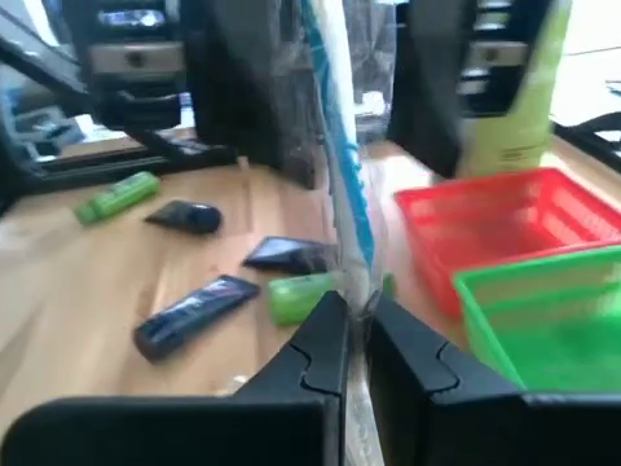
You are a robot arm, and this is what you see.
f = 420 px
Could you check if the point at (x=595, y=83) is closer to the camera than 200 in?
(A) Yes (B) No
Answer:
A
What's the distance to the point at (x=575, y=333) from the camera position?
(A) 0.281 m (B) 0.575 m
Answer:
A
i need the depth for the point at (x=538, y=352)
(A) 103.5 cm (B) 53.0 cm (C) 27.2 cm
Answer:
C
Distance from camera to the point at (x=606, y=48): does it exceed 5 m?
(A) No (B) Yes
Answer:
A
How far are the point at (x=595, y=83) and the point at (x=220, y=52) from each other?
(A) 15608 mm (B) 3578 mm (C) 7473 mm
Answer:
B
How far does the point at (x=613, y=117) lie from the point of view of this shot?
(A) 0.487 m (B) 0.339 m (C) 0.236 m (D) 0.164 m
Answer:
A
